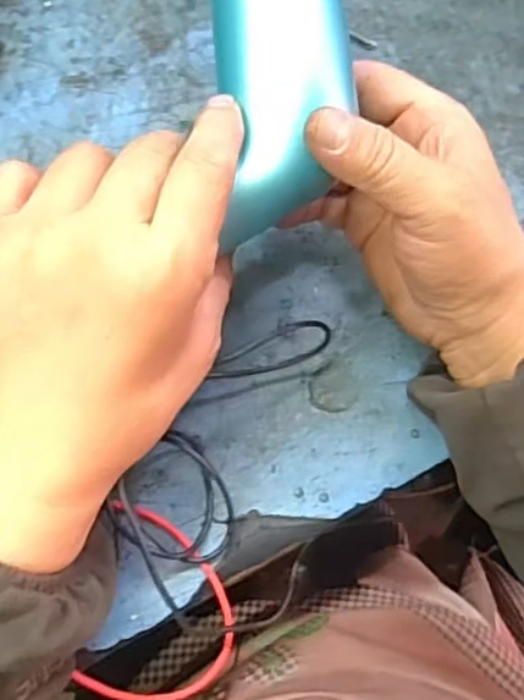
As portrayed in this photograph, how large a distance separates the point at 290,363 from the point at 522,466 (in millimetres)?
125

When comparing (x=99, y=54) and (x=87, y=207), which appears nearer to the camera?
(x=87, y=207)

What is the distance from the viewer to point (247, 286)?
400 mm

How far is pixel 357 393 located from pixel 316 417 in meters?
0.02

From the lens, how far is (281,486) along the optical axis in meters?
0.37

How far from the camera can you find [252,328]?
15.44 inches

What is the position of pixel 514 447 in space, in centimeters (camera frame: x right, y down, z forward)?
(10.8, 4.1, 31.7)

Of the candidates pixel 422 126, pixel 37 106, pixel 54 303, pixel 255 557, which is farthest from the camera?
pixel 37 106

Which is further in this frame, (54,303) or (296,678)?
(296,678)

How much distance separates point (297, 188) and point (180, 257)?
7.6cm

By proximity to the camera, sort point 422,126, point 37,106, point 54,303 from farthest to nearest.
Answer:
point 37,106 > point 422,126 > point 54,303

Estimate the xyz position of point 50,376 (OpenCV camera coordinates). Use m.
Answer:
(-0.072, 0.009, 0.254)

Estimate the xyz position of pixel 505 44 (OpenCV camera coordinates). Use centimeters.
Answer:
(15.5, -19.4, 45.4)

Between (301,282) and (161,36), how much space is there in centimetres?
18.7

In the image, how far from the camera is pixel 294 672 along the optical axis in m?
0.39

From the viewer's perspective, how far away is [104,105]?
43.3 cm

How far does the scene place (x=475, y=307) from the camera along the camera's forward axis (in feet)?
1.03

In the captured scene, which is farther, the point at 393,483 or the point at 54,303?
the point at 393,483

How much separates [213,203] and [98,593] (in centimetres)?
15.5

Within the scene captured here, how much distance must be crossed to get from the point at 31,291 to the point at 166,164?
0.07 m

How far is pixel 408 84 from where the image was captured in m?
0.32

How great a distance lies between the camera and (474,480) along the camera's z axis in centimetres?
34.5

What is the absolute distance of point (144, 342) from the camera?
252 millimetres
